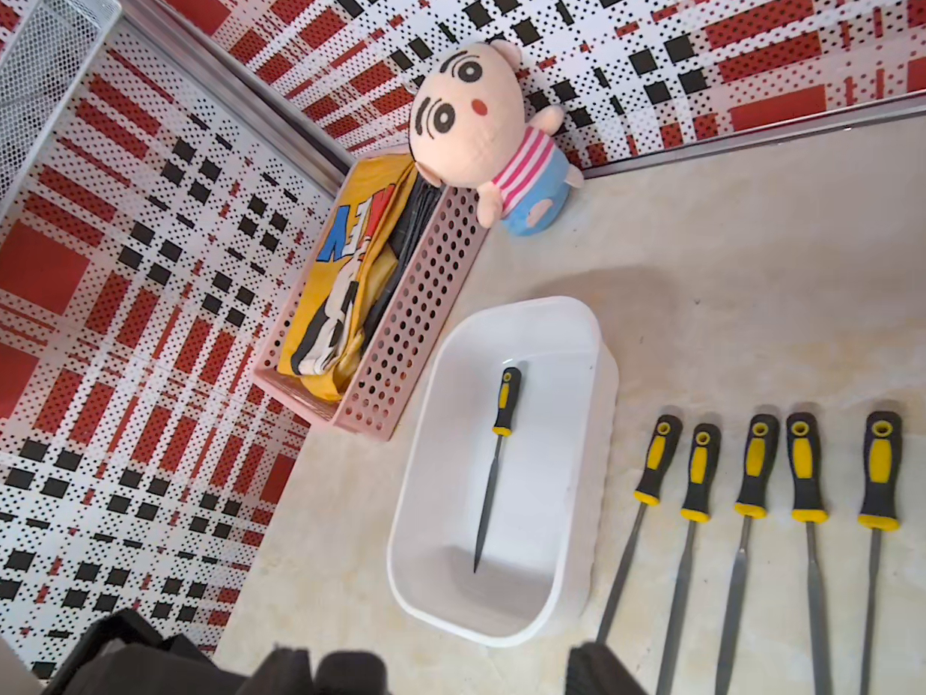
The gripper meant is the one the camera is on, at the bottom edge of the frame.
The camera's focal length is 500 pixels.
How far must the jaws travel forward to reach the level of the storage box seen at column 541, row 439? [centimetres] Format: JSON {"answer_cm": 32.0}
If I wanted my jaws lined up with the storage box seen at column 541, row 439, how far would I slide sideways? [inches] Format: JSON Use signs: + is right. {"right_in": 3.7}
